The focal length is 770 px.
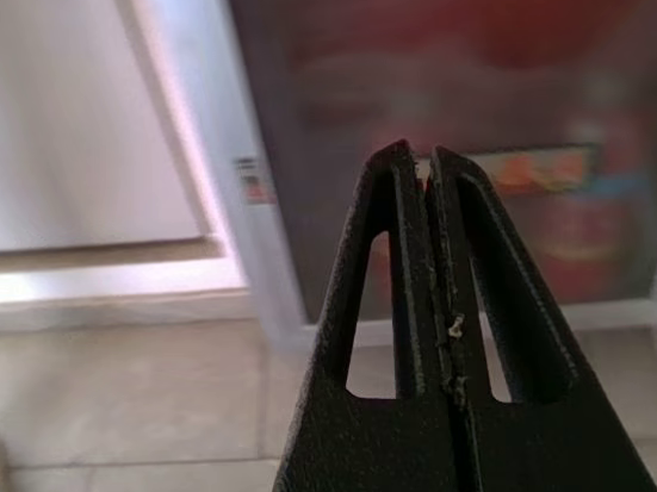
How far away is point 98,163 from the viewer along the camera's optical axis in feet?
4.299

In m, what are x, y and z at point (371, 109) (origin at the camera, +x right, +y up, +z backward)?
(0.053, 0.167, -0.936)

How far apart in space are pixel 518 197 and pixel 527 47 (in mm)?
246

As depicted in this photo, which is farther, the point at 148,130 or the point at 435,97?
the point at 148,130

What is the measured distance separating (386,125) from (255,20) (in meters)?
0.212

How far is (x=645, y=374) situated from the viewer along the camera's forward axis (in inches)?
53.98

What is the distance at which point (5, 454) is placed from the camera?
145.0cm

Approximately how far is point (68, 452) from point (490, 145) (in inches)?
37.45

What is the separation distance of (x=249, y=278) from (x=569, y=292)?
0.496 meters

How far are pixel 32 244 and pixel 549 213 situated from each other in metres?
0.946

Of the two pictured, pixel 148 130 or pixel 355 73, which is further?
pixel 148 130

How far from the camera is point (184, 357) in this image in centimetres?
153.1

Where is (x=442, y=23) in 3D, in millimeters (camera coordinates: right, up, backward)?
(127, 245, -839)

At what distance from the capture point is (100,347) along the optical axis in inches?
61.69

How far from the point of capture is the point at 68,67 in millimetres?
1160

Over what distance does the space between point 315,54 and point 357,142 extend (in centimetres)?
14.3

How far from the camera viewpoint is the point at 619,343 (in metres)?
1.411

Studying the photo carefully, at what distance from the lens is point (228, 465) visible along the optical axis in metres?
1.383

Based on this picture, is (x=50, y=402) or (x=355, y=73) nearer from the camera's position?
(x=355, y=73)

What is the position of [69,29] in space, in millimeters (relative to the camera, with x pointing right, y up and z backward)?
(-367, 310, -1107)

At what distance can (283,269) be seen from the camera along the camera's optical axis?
1172 mm
